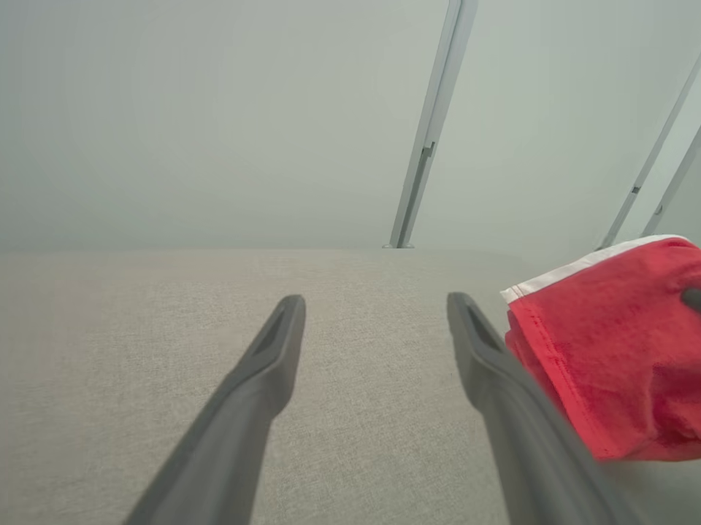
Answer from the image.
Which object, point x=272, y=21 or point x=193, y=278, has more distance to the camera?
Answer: The farther one is point x=272, y=21.
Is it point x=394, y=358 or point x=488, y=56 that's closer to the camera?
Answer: The nearer one is point x=394, y=358.
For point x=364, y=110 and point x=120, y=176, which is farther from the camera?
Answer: That's point x=364, y=110.
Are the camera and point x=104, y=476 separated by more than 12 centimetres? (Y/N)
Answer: Y
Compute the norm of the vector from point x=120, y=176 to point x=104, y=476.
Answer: Around 57.2 centimetres, point to point.
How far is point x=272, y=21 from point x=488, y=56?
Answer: 47.2 centimetres or so.
